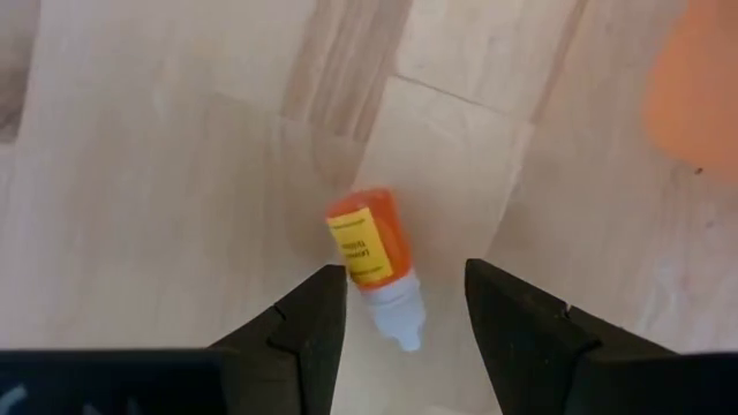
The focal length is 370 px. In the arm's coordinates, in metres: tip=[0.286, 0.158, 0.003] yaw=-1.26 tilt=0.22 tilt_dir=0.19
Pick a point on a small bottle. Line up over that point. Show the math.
Small bottle: at (362, 214)
Spot straight below the gripper: (407, 271)
Gap right in the picture ≈ -0.014 m
Gap up in the picture ≈ 0.019 m
Picture right, in the arm's axes = (cos(yaw), sin(yaw)) = (cos(-1.26), sin(-1.26)) = (0.306, -0.952)
Picture up, in the arm's axes = (-sin(yaw), cos(yaw)) = (0.952, 0.306)
Move = gap right · picture right + gap up · picture up = -0.014 · (0.306, -0.952) + 0.019 · (0.952, 0.306) = (0.014, 0.019) m
New position = tip + move = (0.286, 0.158) + (0.014, 0.019) = (0.300, 0.177) m
Length of the move = √(0.014² + 0.019²) = 0.024 m
Lined up already (within 0.02 m)? 0.024 ≥ 0.02, so no
